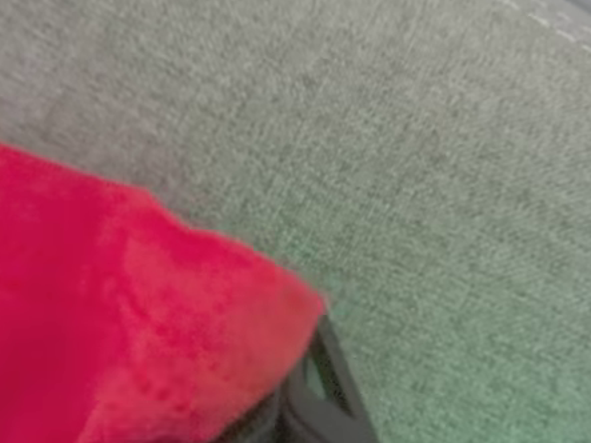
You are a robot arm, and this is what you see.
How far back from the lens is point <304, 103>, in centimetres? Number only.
11.3
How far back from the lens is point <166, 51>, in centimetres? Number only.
11.1
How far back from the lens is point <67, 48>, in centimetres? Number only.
10.8
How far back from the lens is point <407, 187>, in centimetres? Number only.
11.3
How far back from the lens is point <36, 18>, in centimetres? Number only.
10.8
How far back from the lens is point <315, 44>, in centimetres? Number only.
11.4
